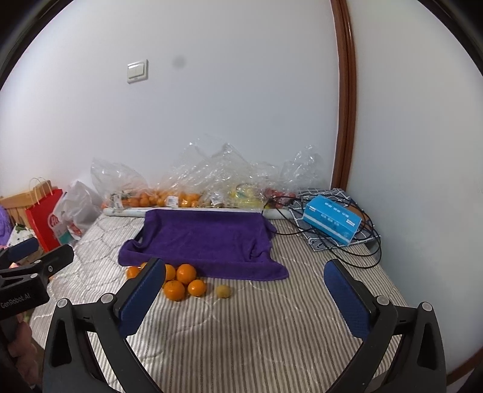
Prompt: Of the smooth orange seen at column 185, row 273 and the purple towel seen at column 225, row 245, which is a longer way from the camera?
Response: The purple towel.

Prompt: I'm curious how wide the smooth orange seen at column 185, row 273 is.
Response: Approximately 4.0 centimeters.

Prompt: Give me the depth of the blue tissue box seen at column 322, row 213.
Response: That's 46.6 centimeters.

